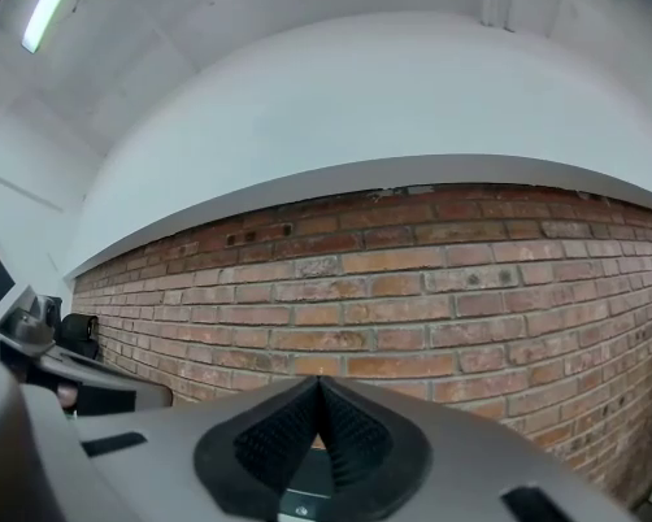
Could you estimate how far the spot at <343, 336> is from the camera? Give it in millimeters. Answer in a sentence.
From where the picture was taken, the spot at <343, 336> is about 414mm away.
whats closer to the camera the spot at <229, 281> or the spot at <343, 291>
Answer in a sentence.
Between the spot at <229, 281> and the spot at <343, 291>, the one closer to the camera is the spot at <343, 291>.
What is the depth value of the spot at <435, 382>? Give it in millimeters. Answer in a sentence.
From where the picture was taken, the spot at <435, 382> is about 335mm away.
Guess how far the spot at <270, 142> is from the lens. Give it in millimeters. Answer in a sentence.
Along the camera's viewing axis, the spot at <270, 142> is 481mm out.
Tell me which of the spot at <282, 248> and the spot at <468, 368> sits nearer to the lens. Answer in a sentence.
Comparing the spot at <282, 248> with the spot at <468, 368>, the nearer to the camera is the spot at <468, 368>.
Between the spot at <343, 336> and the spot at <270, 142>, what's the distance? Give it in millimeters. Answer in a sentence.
The real-world distance between the spot at <343, 336> and the spot at <270, 142> is approximately 527mm.
